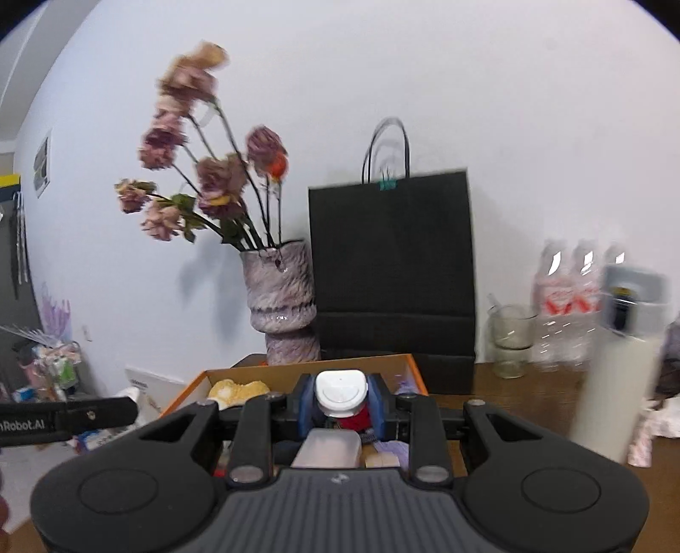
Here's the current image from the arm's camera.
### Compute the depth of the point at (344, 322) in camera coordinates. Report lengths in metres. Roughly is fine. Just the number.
0.50

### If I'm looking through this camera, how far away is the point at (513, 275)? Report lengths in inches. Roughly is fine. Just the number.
19

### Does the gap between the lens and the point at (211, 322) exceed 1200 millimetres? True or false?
False

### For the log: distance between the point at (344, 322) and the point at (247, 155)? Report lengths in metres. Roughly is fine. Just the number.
0.29

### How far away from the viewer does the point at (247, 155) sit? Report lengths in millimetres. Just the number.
400

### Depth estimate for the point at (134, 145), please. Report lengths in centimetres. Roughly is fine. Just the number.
73

